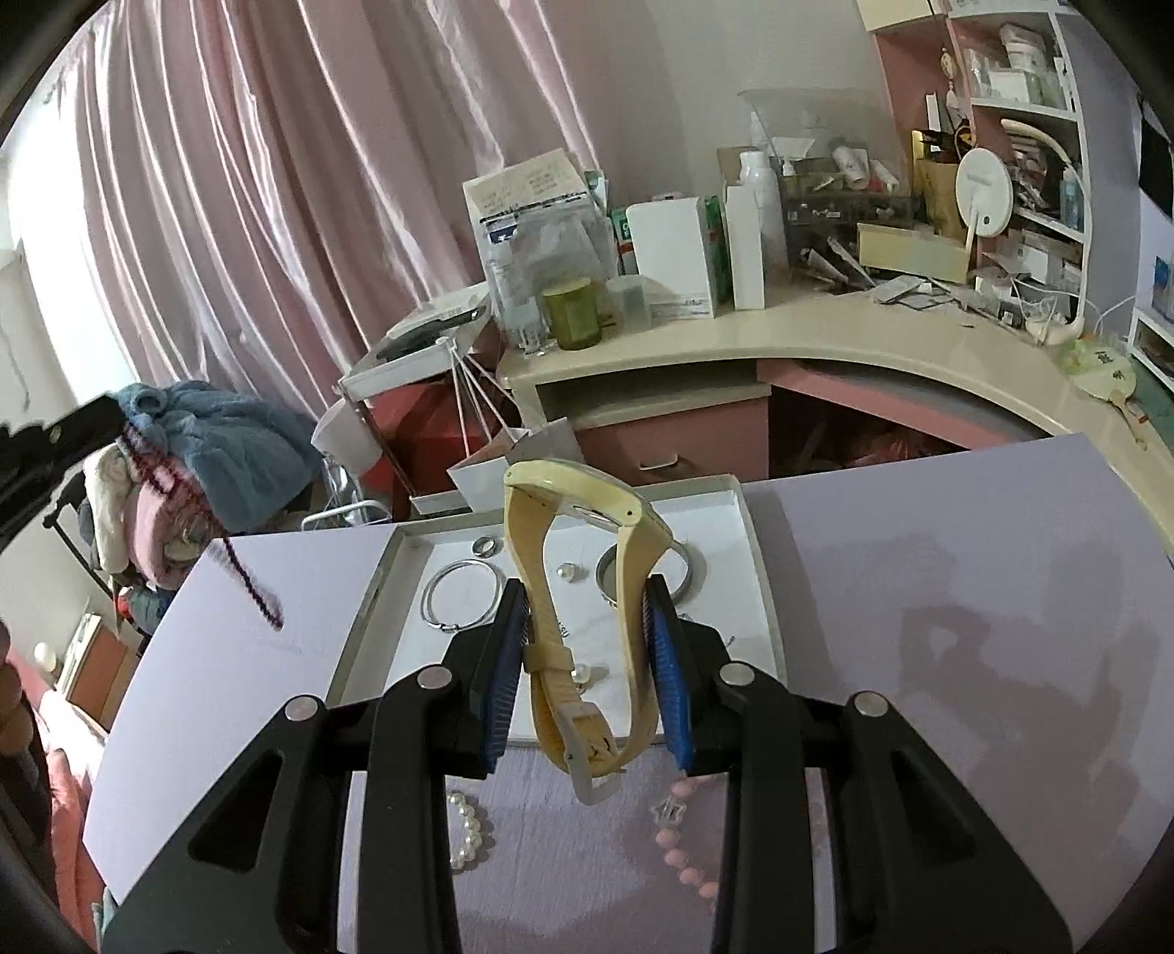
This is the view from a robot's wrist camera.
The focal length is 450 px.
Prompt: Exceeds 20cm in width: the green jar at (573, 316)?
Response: No

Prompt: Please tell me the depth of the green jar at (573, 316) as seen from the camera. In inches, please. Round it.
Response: 25in

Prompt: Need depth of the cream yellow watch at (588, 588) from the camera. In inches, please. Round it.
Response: 12in

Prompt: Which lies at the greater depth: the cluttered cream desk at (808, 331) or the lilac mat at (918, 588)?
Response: The cluttered cream desk

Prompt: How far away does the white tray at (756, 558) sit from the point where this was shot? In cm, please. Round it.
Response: 28cm

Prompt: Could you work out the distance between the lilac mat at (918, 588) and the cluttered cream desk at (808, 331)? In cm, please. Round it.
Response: 44cm

